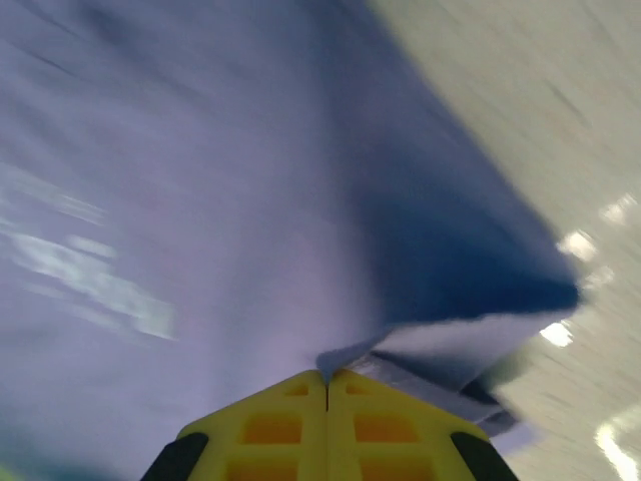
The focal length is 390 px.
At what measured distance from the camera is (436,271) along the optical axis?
16.3cm

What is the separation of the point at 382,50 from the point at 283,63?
0.121 ft

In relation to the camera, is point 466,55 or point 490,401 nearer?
point 466,55

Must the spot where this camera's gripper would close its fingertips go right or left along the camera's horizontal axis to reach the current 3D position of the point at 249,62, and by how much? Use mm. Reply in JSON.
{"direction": "left", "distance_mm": 30}

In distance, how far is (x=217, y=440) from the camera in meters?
0.061

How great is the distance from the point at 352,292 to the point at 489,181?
75 mm

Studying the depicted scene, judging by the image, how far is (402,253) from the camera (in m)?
0.165

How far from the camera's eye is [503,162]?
14.2 cm

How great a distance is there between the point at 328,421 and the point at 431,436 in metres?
0.017

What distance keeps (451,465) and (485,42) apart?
0.414 feet

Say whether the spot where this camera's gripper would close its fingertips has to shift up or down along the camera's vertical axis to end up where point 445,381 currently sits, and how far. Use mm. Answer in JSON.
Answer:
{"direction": "down", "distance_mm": 30}

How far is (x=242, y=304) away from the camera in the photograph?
0.209 meters

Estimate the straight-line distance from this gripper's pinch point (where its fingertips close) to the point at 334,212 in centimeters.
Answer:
8.9

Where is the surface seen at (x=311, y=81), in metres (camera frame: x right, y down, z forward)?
(-0.004, -0.061, 0.146)

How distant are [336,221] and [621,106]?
10.6cm

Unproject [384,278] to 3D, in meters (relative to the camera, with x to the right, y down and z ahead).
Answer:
(0.027, 0.015, 0.171)

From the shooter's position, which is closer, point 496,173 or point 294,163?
point 496,173

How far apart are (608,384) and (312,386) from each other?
0.157m

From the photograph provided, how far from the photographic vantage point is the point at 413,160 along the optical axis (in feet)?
0.490

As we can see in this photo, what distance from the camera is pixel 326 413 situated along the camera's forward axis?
0.228 ft

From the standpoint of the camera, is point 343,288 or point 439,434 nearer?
point 439,434

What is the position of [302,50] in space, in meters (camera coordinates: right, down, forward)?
(-0.007, -0.070, 0.142)

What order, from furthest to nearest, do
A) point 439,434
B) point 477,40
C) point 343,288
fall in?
1. point 343,288
2. point 477,40
3. point 439,434

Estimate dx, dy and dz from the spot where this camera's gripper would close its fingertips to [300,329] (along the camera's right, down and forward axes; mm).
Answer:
(-12, 8, 106)

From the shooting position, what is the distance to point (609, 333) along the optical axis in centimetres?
15.8

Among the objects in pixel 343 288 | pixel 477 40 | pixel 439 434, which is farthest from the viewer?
pixel 343 288

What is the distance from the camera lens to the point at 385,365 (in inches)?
7.16
